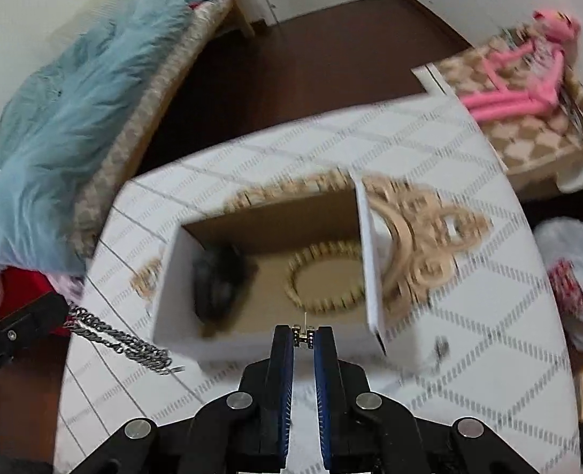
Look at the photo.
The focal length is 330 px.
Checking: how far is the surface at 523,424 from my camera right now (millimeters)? 166 millimeters
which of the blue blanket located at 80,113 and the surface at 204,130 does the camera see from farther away the surface at 204,130
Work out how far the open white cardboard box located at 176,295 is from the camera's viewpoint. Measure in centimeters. 28.0 centimeters
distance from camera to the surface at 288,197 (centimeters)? 27.3 centimeters
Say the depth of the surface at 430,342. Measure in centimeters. 23.0 centimeters
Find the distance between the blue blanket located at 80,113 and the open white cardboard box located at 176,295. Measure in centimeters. 61.7 centimeters
